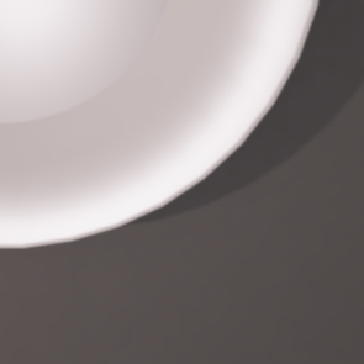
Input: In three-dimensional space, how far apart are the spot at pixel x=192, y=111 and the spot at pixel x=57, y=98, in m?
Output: 0.061
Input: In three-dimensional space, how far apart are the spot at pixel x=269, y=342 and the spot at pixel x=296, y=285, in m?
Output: 0.040
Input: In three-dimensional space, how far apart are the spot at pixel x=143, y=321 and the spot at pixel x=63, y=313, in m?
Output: 0.043
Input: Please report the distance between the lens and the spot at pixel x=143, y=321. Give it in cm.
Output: 46.0
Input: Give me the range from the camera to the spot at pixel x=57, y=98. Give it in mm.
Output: 377
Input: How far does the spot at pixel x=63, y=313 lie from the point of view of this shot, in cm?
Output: 45.0
